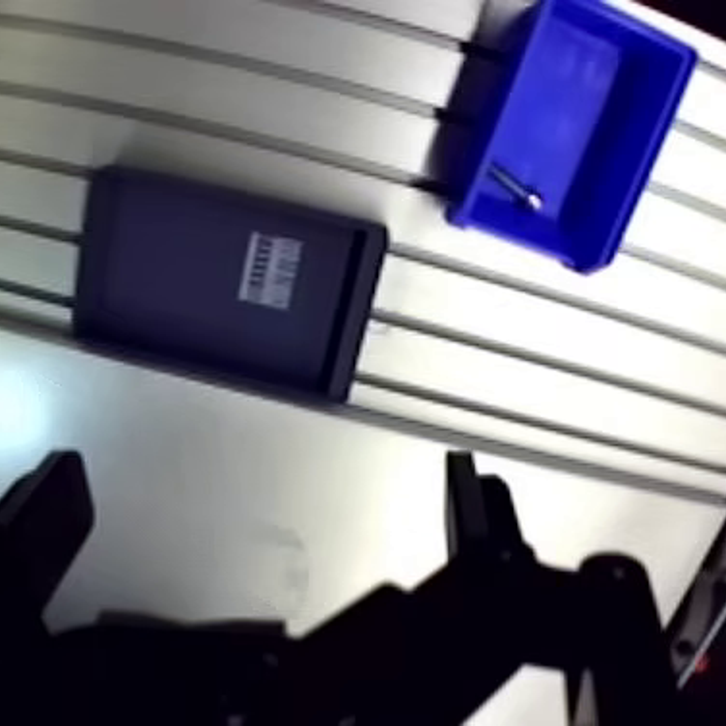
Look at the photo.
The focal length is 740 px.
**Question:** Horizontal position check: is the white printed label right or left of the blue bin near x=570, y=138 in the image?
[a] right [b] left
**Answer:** [b] left

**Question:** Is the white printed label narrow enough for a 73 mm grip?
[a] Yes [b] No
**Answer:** [a] Yes

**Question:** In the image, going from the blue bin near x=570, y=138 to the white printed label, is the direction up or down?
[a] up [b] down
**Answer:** [b] down

